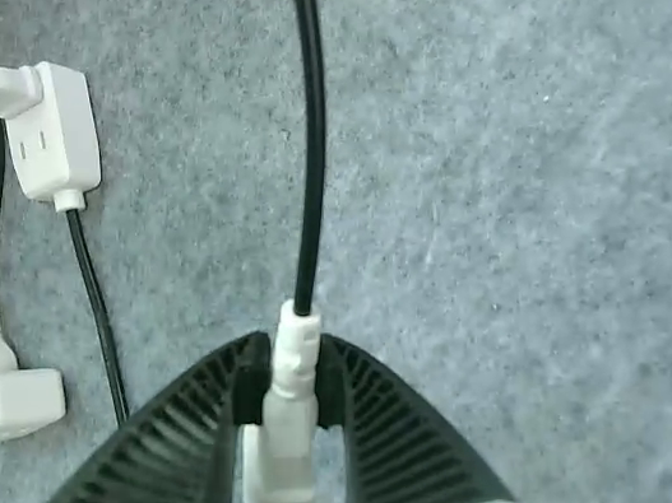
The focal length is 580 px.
Pixel (339, 113) sits 8.0 inches from the camera.
Relative to the camera, the plug at (284, 422) sits at a depth of 4.7 inches.
The plug at (284, 422) lies at a distance from pixel (648, 318) of about 3.9 inches.
Pixel (375, 484) sits 3.5 inches from the camera.
Looking through the camera, pixel (272, 441) is about 4.7 inches away.
Pixel (573, 466) appears at a camera distance of 6.4 inches.
For pixel (648, 318) versus pixel (472, 490), closer to the camera is pixel (472, 490).
